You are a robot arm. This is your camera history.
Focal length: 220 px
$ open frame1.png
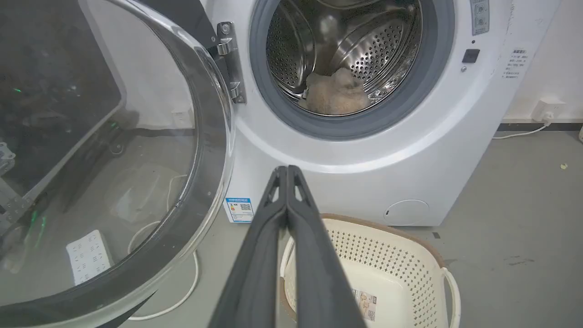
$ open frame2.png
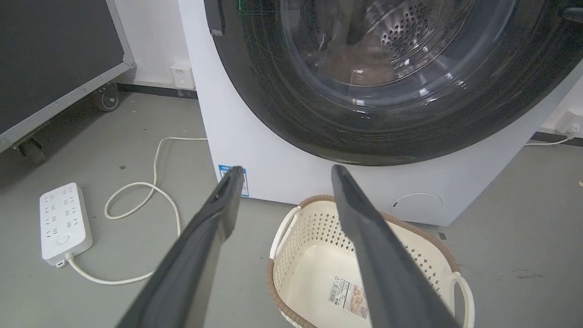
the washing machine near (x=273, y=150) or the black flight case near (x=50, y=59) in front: The washing machine.
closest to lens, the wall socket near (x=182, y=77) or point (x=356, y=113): Point (x=356, y=113).
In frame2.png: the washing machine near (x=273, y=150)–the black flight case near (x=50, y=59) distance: 809 mm.
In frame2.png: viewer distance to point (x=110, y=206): 616 mm.
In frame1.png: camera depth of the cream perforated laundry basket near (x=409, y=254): 490 mm.
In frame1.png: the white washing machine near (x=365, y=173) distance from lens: 517 mm.
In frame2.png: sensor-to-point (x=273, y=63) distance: 349 mm.
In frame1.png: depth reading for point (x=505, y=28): 323 mm.
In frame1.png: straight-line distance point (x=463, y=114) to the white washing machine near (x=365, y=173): 221 mm.
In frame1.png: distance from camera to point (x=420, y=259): 471 mm.
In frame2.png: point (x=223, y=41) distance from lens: 322 mm.
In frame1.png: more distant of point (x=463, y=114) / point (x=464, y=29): Point (x=463, y=114).
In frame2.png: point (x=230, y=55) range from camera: 334 mm.
